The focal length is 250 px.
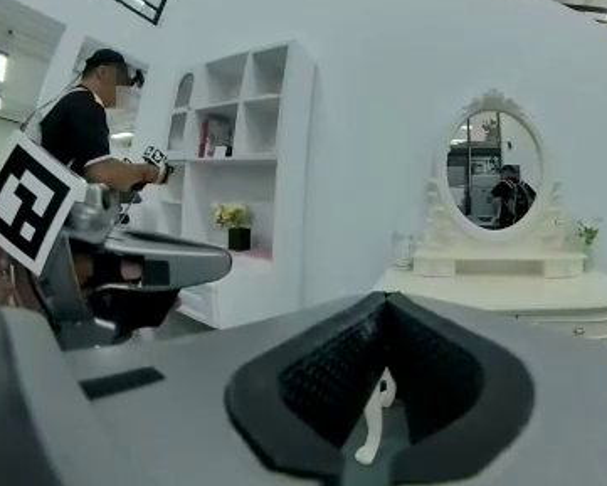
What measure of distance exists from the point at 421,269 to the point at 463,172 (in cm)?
49.7

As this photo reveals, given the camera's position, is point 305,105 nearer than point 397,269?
No

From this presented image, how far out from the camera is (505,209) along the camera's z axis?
899 millimetres

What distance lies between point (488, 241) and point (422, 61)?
968 millimetres

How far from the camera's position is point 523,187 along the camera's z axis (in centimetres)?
83.5

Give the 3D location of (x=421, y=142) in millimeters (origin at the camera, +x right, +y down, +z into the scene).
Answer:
(542, -465, 1030)

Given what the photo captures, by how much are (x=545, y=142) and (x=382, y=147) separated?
797mm

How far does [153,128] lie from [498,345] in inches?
102.74

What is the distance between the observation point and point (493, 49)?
2.451 feet

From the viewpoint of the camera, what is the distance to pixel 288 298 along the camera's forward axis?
136.7 cm

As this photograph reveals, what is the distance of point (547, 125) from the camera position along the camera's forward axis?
69.6 cm

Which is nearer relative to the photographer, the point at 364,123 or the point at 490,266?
the point at 490,266

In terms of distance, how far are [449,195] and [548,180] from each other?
0.474m

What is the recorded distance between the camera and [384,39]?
1.030m

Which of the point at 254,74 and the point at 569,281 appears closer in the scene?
the point at 569,281

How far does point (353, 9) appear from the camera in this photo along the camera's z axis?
3.564 feet

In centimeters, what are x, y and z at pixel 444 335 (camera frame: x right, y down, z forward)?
(4.2, 3.2, 7.3)

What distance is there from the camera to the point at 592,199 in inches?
25.29

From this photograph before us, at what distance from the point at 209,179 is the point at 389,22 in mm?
1464

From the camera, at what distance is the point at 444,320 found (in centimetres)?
8.2

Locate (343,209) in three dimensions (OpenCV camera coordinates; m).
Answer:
(0.201, -0.168, 1.289)
